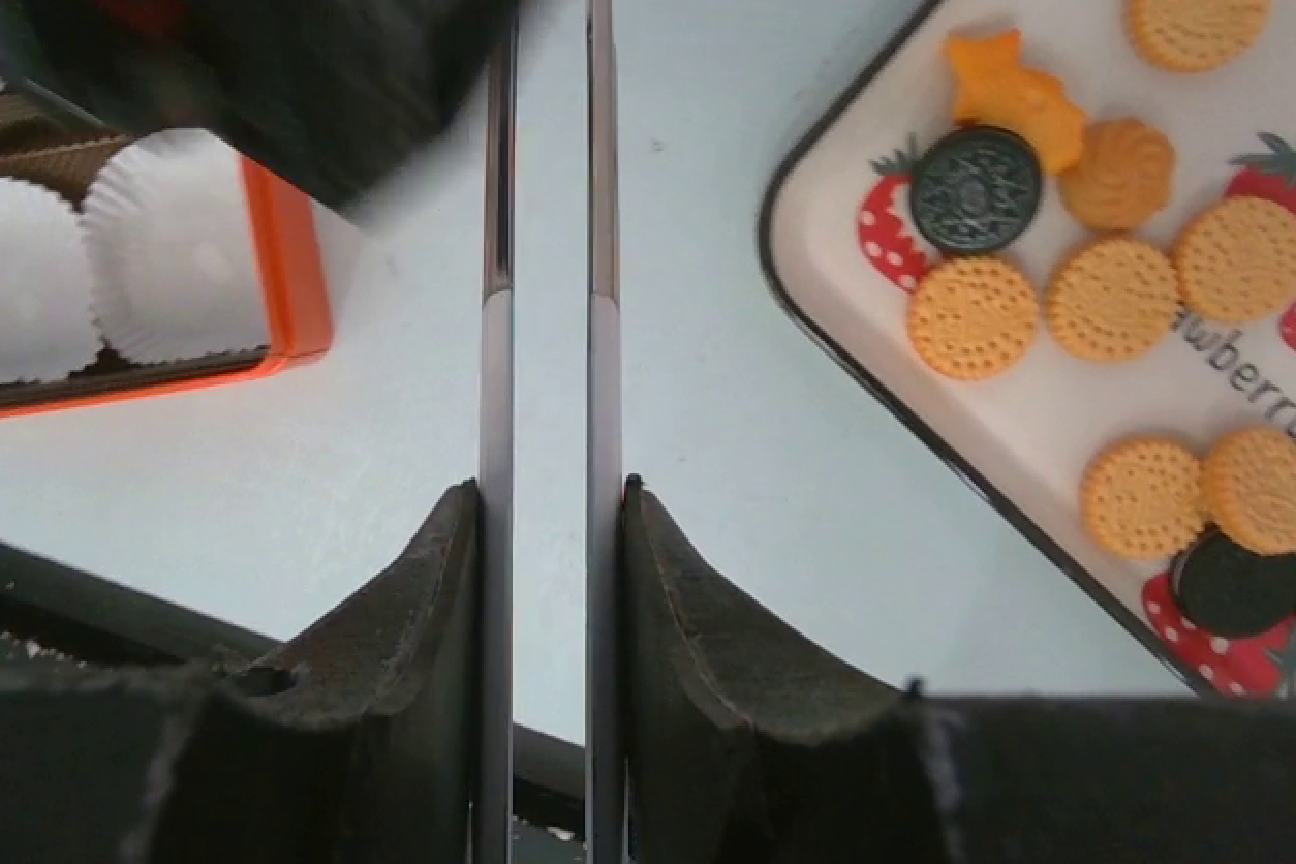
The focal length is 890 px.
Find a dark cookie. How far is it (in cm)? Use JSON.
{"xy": [978, 170], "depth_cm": 31.8}
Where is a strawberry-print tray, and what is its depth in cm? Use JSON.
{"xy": [1294, 127], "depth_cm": 33.4}
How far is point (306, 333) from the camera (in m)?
0.33
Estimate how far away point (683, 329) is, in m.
0.36
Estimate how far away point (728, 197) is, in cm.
35.0
